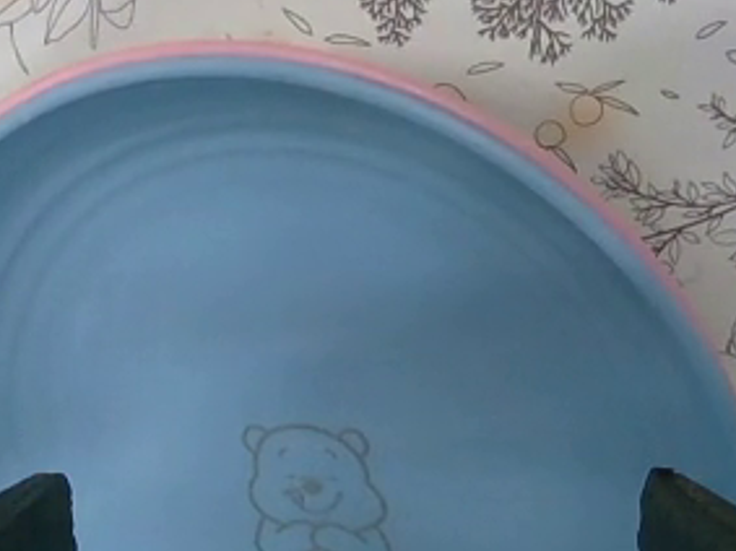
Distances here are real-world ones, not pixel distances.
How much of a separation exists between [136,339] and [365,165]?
71 millimetres

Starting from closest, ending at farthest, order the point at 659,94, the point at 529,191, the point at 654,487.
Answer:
the point at 654,487, the point at 529,191, the point at 659,94

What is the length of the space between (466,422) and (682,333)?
5.8cm

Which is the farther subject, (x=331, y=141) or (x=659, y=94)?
(x=659, y=94)

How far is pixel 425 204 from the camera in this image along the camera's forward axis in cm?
18.9

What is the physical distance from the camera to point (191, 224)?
0.213 metres

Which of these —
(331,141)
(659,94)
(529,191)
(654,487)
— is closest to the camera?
(654,487)

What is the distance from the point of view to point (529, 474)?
0.205 meters

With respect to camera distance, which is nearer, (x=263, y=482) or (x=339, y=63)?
(x=339, y=63)

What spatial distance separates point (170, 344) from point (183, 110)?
0.056 meters

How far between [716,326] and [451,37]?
0.084m

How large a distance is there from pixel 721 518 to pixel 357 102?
9.2 cm

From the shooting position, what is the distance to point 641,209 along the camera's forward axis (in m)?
0.219

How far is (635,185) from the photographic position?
21.7cm

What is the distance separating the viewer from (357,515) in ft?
0.729

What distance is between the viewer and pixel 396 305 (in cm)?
20.2

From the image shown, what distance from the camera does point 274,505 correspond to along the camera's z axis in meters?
0.229

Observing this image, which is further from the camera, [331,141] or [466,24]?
[466,24]

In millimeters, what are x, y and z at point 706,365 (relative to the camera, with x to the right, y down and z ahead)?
(53, 14, 160)

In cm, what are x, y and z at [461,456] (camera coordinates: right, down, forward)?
(1.9, 3.7, 20.9)

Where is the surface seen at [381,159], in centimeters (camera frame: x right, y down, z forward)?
(0.2, -2.1, 18.9)

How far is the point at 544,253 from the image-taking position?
0.590 ft

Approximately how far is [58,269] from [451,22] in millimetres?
100
